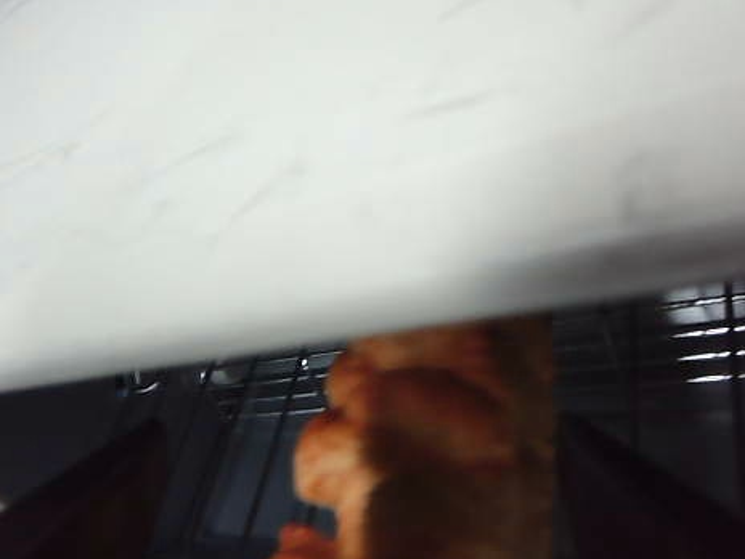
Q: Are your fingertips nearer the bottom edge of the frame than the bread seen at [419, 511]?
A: No.
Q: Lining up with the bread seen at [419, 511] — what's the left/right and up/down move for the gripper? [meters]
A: Shift 0.009 m to the right and 0.011 m down.
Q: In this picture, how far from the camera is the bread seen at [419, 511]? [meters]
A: Around 0.122 m.
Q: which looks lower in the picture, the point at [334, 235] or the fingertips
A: In the picture, the fingertips appear lower than the point at [334, 235].
